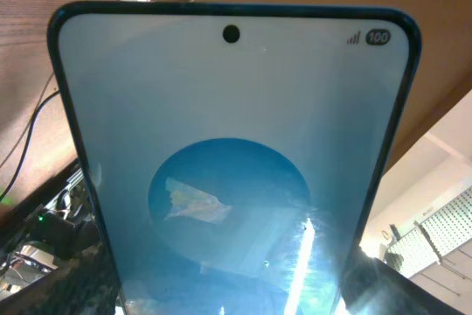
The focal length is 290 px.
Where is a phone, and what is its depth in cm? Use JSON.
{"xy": [233, 100], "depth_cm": 6.6}
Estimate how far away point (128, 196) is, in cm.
7.7
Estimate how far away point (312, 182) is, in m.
0.07
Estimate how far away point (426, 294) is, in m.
0.06
